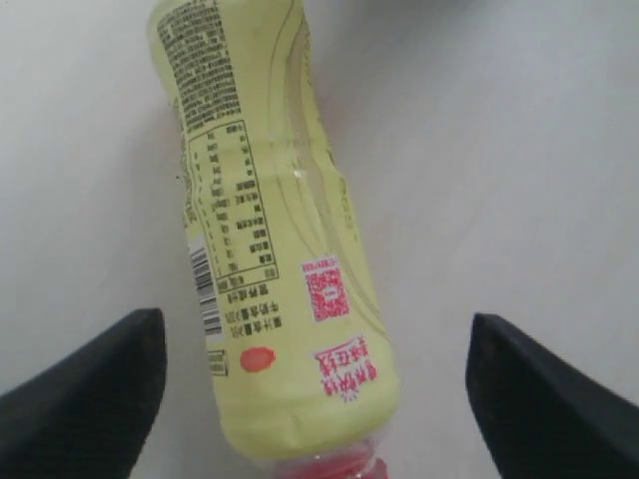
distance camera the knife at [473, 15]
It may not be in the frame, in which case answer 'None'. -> None
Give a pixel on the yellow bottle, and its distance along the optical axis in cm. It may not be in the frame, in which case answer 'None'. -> [271, 250], 14.9 cm
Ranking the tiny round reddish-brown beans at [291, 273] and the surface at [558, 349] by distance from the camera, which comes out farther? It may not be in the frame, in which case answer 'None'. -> None
